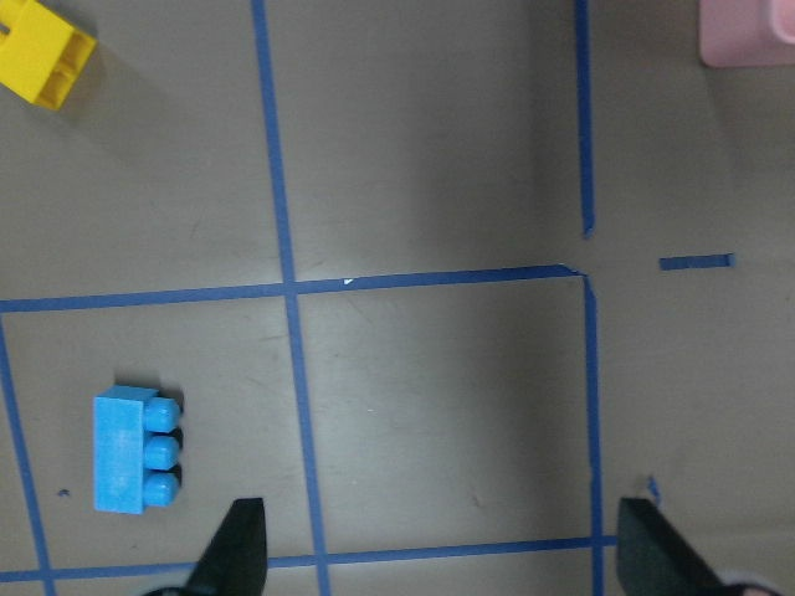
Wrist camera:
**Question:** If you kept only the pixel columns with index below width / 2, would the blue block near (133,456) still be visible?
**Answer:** yes

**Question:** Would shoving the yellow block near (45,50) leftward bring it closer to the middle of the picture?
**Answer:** no

